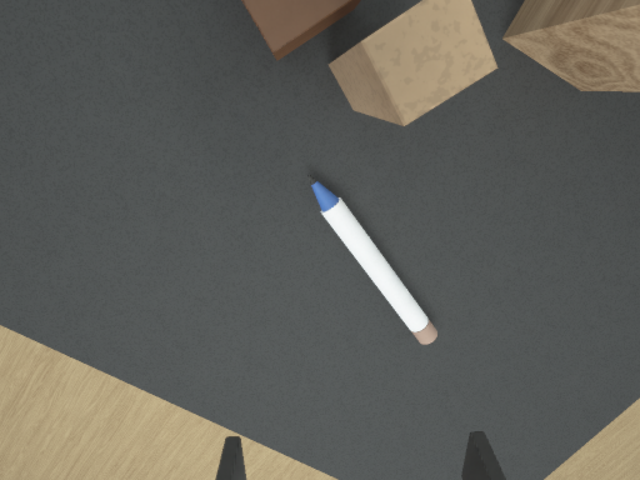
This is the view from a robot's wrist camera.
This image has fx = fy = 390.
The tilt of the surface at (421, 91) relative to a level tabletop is 0°.
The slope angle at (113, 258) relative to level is 0°.
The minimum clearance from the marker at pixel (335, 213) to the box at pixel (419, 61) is 4.2 centimeters.
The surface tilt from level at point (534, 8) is 90°.
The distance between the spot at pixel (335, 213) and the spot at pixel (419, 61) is 11.8 centimeters.
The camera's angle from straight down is 21°.
